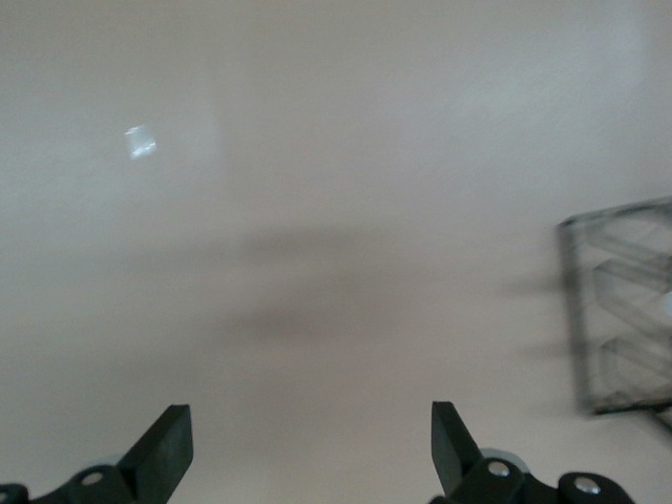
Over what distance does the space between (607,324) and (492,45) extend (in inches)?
12.55

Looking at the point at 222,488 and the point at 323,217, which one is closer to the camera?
the point at 323,217

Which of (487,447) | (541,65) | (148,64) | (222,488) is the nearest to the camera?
(541,65)

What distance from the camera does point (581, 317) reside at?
0.441 meters

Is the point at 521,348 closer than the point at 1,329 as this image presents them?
Yes

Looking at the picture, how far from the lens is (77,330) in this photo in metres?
0.498

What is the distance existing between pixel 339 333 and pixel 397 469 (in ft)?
0.624

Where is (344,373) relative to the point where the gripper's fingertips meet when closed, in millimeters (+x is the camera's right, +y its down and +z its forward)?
(17, 75, 315)

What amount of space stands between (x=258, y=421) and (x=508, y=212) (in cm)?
38.1

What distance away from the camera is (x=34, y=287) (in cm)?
49.2

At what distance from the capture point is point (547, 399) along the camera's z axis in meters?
0.464

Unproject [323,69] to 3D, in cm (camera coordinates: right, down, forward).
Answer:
(-1.6, -19.1, 41.5)

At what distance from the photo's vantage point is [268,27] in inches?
16.20

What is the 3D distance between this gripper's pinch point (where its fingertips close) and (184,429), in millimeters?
49

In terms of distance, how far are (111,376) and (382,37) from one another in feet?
1.659

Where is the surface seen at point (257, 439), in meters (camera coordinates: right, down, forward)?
(-0.102, 0.229, 0.506)

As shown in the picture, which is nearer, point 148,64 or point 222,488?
point 148,64

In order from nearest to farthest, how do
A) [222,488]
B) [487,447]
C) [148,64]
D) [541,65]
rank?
[541,65]
[148,64]
[487,447]
[222,488]

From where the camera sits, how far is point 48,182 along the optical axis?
0.464 metres

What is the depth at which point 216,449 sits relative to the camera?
515 millimetres

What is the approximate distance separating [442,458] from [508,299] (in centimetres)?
34.8

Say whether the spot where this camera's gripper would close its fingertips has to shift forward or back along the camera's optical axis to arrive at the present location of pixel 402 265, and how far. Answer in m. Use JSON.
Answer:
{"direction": "forward", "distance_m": 0.284}

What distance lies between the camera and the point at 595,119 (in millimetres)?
402

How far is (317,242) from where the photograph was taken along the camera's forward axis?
451mm

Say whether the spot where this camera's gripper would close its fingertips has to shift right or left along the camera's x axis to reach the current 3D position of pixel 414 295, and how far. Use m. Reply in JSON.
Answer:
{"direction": "right", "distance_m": 0.094}

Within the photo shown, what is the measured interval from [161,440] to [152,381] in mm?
430

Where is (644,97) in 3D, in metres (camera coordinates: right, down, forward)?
(0.298, -0.156, 0.395)
